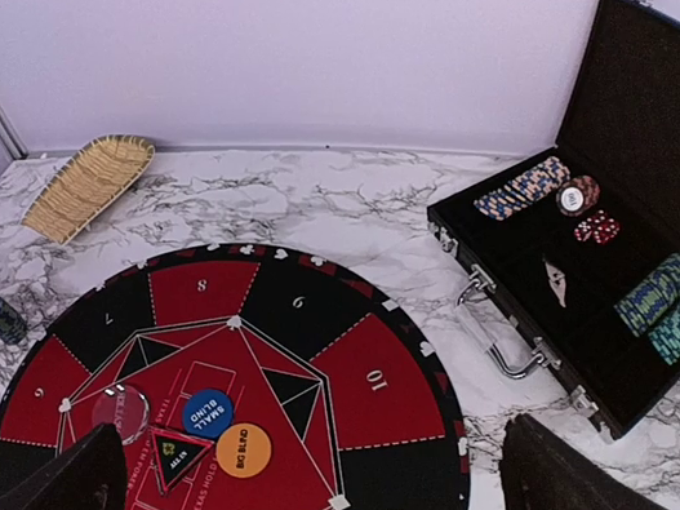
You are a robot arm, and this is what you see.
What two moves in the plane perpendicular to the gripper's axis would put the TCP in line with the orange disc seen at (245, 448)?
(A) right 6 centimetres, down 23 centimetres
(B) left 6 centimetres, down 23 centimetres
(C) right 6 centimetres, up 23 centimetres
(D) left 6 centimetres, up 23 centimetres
(B)
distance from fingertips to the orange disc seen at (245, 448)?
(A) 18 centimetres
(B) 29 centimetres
(B)
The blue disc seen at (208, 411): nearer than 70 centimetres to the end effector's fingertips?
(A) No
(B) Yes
(B)
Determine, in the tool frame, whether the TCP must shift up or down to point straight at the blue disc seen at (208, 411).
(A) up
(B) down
(B)
